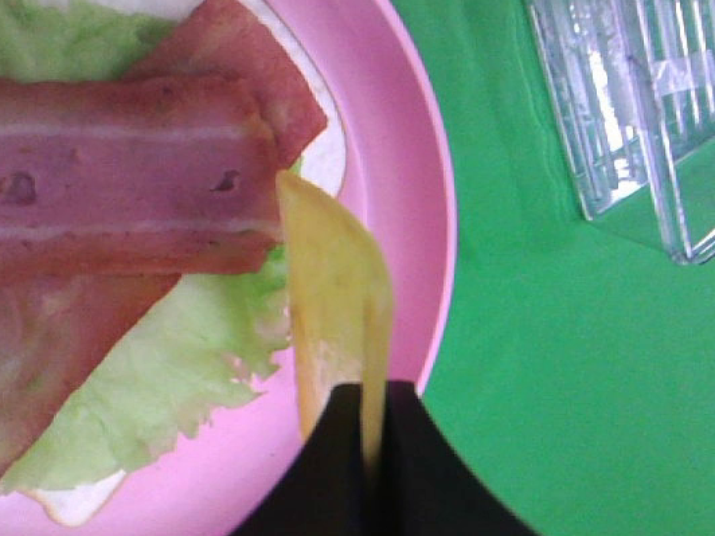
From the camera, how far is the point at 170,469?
0.198m

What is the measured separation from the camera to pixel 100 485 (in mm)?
172

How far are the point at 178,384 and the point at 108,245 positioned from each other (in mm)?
41

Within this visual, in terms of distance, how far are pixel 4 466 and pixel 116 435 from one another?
0.025m

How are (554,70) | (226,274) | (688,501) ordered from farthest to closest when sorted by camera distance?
(688,501)
(554,70)
(226,274)

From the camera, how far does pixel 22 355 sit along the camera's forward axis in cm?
15.0

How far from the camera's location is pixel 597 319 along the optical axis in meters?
0.289

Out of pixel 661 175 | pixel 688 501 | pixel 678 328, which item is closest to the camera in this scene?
pixel 661 175

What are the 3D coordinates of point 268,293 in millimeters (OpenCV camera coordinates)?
(-24, 7, 179)

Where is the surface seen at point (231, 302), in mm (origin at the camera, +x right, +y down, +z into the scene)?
(-33, 9, 175)

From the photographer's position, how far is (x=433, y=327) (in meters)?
0.205

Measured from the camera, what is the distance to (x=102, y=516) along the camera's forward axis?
0.629 feet

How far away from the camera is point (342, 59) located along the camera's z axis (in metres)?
0.188

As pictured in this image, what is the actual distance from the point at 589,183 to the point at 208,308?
168 millimetres

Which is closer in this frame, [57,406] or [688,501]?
[57,406]

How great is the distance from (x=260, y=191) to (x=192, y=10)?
0.045 m

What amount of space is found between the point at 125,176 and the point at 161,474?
0.303ft

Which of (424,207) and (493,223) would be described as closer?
(424,207)

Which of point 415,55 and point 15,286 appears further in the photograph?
point 415,55

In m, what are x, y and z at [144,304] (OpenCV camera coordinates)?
(-0.052, 0.009, 0.163)

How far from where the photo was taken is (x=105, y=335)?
0.521ft

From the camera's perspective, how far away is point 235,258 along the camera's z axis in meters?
0.170

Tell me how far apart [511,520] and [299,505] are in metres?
0.025
